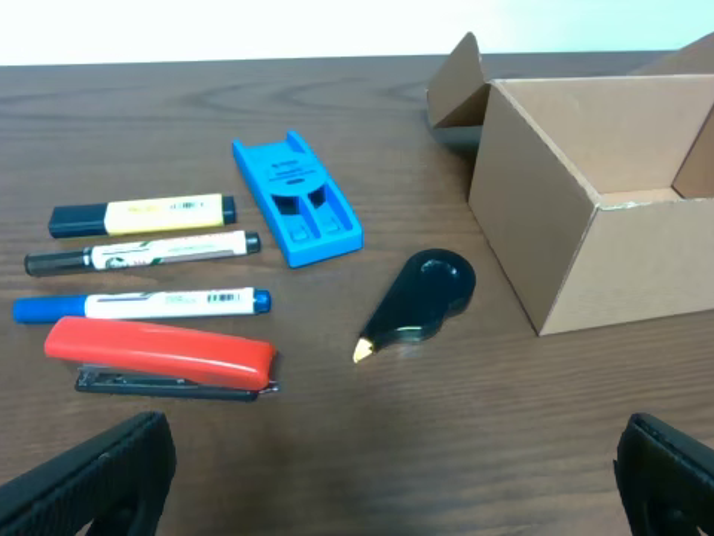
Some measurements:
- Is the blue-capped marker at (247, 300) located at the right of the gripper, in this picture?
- No
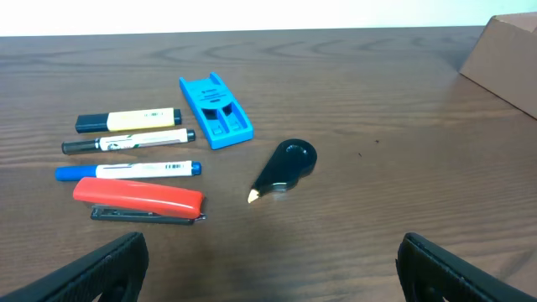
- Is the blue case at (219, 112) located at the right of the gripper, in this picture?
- No
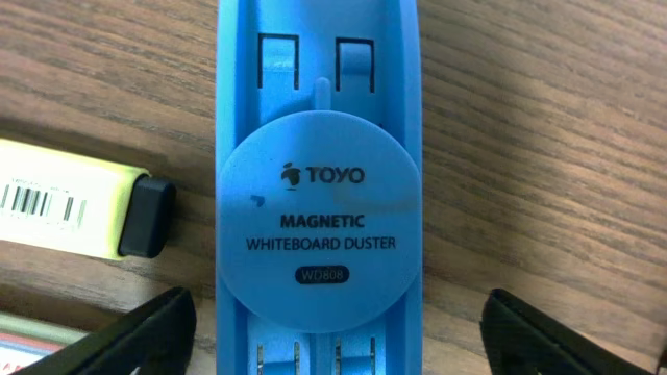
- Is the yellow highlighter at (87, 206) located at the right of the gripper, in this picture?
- No
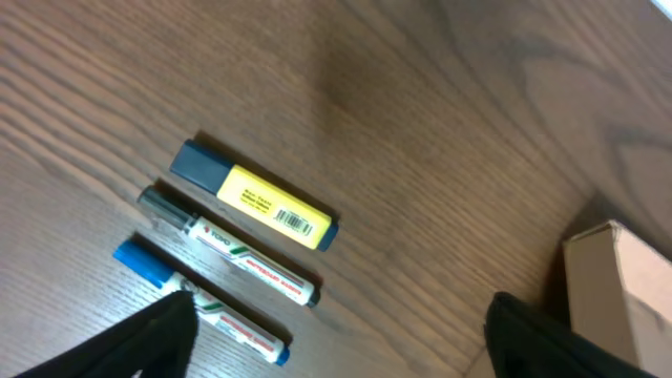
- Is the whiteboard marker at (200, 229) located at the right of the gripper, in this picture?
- No
